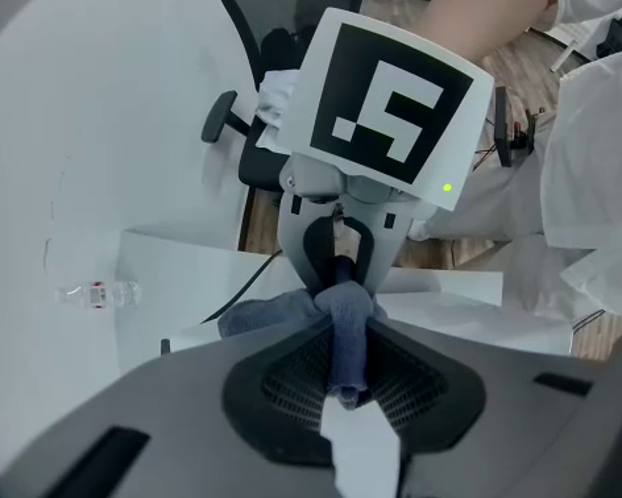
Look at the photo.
What's the as-the-crow-flies distance from the spot at (385, 171) to the spot at (322, 70)? (in inches) Round it. Spell it out.

two inches

Between the spot at (178, 156) and the spot at (322, 70), which is nearer the lens?

the spot at (322, 70)

which one is more distant the spot at (405, 229) or the spot at (298, 185)

the spot at (405, 229)

Can you tell how far the spot at (385, 171) is from the camera? (in inches) Round it. Spell it out.

three inches

What depth does the camera see the spot at (194, 104) at? (in inches) Round it. Spell it out.

twenty-six inches

Say whether the spot at (461, 175) is located less than 4 inches from the camera that shot this.

yes

I'm wondering how far the spot at (298, 185) is from the spot at (194, 104). (in inches) Round it. Spell it out.

thirty-seven inches

